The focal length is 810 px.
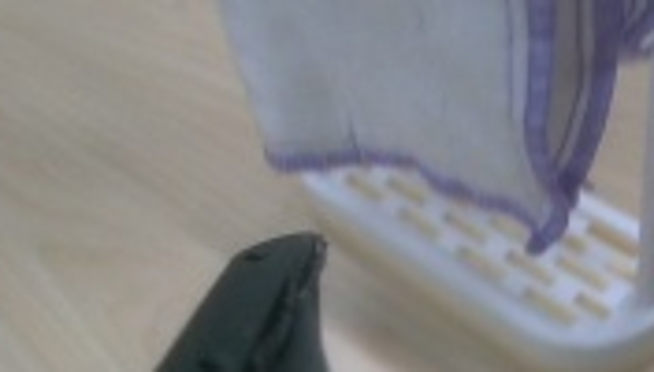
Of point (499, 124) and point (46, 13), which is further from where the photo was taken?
point (46, 13)

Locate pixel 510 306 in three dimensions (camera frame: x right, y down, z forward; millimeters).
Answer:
(60, 39, 256)

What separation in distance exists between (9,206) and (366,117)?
0.698ft

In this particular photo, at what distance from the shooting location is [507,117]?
7.98 inches

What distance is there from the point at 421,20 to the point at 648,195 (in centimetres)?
7.6

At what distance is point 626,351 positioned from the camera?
242 millimetres

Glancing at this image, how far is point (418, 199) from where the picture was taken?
0.316 meters

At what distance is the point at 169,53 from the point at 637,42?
0.296m

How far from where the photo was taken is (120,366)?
1.018 ft

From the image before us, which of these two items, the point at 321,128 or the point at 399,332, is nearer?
the point at 321,128

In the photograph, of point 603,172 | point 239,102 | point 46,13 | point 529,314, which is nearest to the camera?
point 529,314

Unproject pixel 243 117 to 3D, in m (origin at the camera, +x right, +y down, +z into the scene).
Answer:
(-0.038, -0.032, 0.395)

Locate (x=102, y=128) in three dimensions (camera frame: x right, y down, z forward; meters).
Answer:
(-0.107, -0.027, 0.413)

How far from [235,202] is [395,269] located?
0.086m

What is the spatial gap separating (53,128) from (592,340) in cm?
29.2

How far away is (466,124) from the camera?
216 millimetres

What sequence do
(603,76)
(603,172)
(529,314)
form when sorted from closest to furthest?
(603,76) < (529,314) < (603,172)

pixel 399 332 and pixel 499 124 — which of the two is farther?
pixel 399 332

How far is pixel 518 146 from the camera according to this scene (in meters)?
0.206

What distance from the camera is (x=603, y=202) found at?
0.289 metres

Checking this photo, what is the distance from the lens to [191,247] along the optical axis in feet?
1.128

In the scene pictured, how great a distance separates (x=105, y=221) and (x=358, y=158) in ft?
0.488

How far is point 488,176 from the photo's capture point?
8.81 inches
